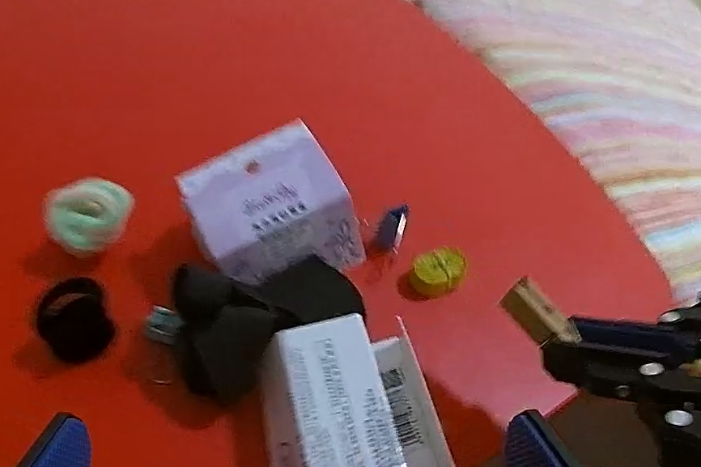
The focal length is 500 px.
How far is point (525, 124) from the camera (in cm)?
36.4
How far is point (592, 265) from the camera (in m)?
0.284
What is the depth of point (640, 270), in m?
0.290
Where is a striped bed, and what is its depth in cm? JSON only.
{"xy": [659, 58], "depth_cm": 72.7}
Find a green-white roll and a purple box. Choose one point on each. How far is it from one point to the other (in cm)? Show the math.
Green-white roll: at (88, 216), depth ~ 22.0 cm
Purple box: at (270, 212), depth ~ 20.9 cm
Gap across the image ~ 8.8 cm
Depth gap = 22.0 - 20.9 = 1.1 cm
Straight-line distance = sqrt(gap across the image**2 + depth gap**2) = sqrt(8.8**2 + 1.1**2) = 8.9 cm
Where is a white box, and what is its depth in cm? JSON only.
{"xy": [343, 414], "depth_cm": 17.1}
